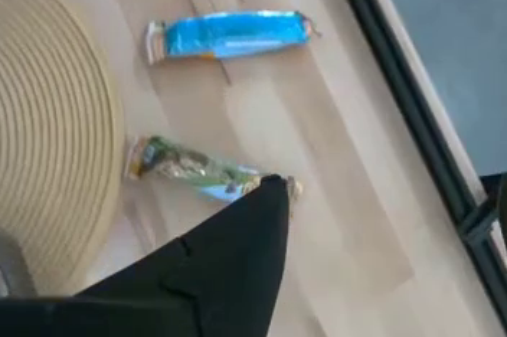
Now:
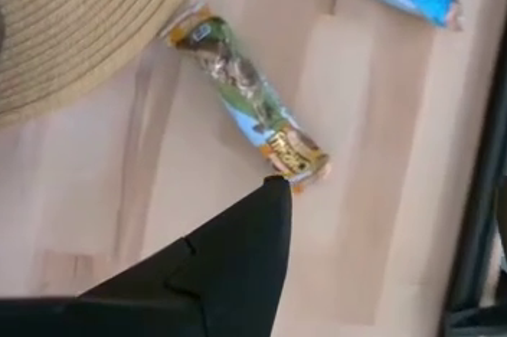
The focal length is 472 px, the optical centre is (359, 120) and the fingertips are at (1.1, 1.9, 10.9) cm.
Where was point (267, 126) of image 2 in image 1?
[235, 184]
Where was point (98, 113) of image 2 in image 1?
[117, 255]
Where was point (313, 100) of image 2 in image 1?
[257, 148]
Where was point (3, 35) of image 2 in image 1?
[19, 247]
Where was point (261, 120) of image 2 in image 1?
[228, 182]
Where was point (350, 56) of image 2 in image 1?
[263, 103]
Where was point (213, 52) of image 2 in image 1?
[166, 160]
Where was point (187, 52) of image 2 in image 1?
[149, 173]
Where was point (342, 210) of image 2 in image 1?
[333, 213]
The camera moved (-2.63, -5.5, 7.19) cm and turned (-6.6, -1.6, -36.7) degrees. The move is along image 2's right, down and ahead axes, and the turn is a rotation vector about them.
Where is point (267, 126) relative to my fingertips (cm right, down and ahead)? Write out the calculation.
Match in image 1: (235, 184)
Lens distortion: small
Without the rotation = (235, 184) rotated by (6.6, 1.6, 36.7) degrees = (251, 51)
Disparity in y = 51 - 126 = -75 px
Pixels from centre = 51 - 120 = -69 px
Depth = (focal length × move down - pixels from centre × move ahead) / disparity = (472 × (-5.5) - (-69) × 7.19) / (-75) = (-2596 - (-496.11)) / (-75) = -2099.89 / (-75) = 28.0 cm
Right of the camera = (x - centre x) × depth / focal length = (267 - 359) × 28.0 / 472 = -5.5 cm
Down from the camera = (y - centre y) × depth / focal length = (126 - 120) × 28.0 / 472 = 0.4 cm
Offset = (right, down, depth) - fingertips = (-5.5, 0.4, 28.0) - (1.1, 1.9, 10.9) = (-6.6, -1.5, 17.1) cm
If I closed now, would that point be between the fingertips? no
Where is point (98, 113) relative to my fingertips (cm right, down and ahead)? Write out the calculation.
Match in image 1: (117, 255)
Lens distortion: small
Without the rotation = (117, 255) rotated by (6.6, 1.6, 36.7) degrees = (119, 38)
Disparity in y = 38 - 113 = -75 px
Pixels from centre = 38 - 120 = -82 px
Depth = (focal length × move down - pixels from centre × move ahead) / disparity = (472 × (-5.5) - (-82) × 7.19) / (-75) = (-2596 - (-589.58)) / (-75) = -2006.42 / (-75) = 26.8 cm
Right of the camera ≈ -15.0 cm
Down from the camera ≈ -0.4 cm
Offset = (right, down, depth) - fingertips = (-15.0, -0.4, 26.8) - (1.1, 1.9, 10.9) = (-16.1, -2.3, 15.9) cm
If I closed now, would that point be between the fingertips? no
